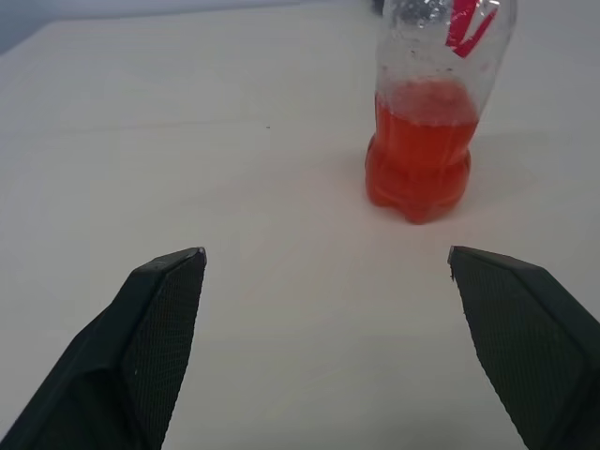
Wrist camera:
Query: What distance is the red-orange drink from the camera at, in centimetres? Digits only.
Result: 19.9
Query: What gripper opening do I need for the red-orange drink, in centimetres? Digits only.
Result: 5.7
